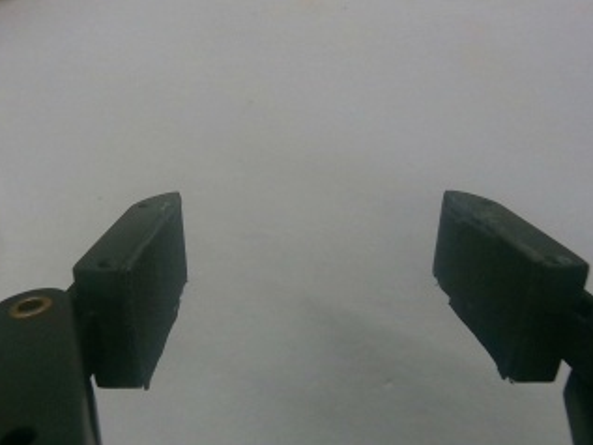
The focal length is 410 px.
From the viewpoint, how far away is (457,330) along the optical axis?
0.461 ft

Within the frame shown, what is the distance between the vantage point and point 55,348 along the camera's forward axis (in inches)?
2.26

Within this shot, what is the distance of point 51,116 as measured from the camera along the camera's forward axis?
0.642 ft

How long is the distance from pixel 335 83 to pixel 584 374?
0.573 feet

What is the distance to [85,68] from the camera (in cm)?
21.6

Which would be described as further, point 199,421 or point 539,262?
point 199,421

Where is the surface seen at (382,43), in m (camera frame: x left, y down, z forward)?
(-0.048, -0.100, 0.229)

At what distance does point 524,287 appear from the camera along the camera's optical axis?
0.074 meters

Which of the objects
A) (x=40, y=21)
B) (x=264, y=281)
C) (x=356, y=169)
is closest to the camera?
(x=264, y=281)

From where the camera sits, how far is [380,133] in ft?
0.626

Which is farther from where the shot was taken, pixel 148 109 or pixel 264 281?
pixel 148 109

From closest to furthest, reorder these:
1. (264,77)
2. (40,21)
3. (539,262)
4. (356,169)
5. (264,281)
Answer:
(539,262), (264,281), (356,169), (264,77), (40,21)

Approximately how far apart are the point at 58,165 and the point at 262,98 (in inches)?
3.96

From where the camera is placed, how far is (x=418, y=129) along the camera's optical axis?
0.192 metres

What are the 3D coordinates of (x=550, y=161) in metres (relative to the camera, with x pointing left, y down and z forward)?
(-0.112, -0.027, 0.182)

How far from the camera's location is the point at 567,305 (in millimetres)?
72

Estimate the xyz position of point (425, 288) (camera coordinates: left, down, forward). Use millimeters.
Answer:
(-46, 24, 149)

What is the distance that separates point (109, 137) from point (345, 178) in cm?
11.2

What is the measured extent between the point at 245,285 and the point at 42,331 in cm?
9.1

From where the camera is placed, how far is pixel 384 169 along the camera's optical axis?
0.588 ft

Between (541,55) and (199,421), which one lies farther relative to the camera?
(541,55)
